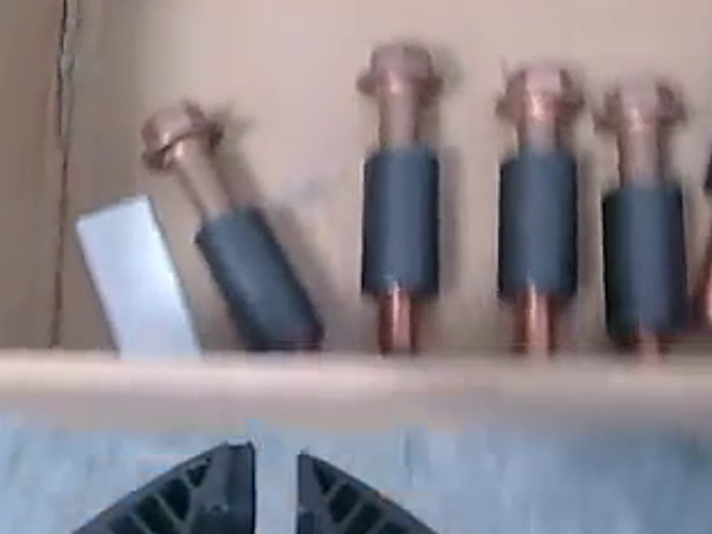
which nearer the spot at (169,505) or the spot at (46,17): The spot at (169,505).
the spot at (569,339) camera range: 240 millimeters.
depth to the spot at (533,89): 239 millimeters.
